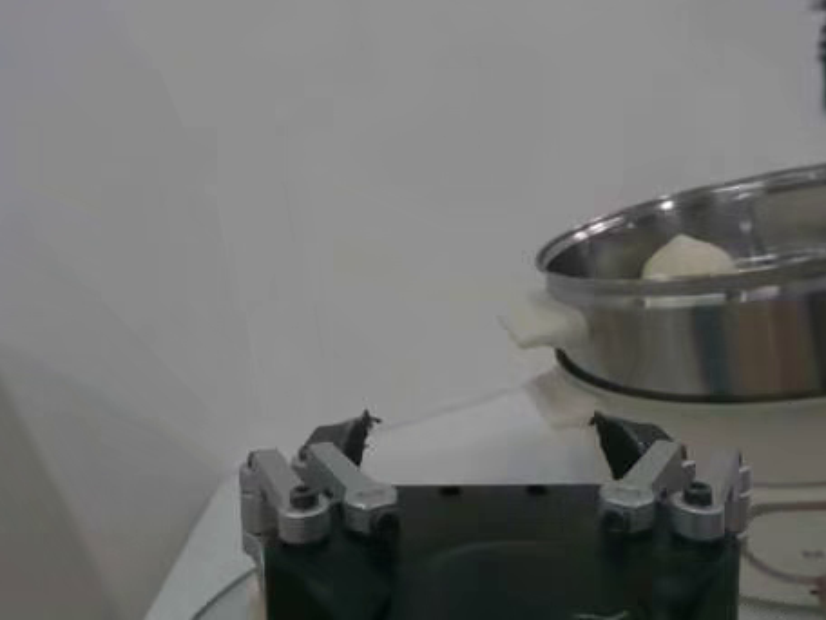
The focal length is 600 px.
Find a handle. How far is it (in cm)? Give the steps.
Location: (540, 319)
Opposite edges: (507, 332), (574, 310)
Size in pixels = sqrt((574 - 507)**2 + (332 - 310)**2) = 71 px
Real size ~ 4.3 cm
Depth = focal length * real size / size in pixels = 600 * 4.3 / 71 = 36.3 cm
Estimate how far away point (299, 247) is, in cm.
69.9
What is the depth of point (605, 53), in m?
0.684
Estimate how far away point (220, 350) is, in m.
0.716
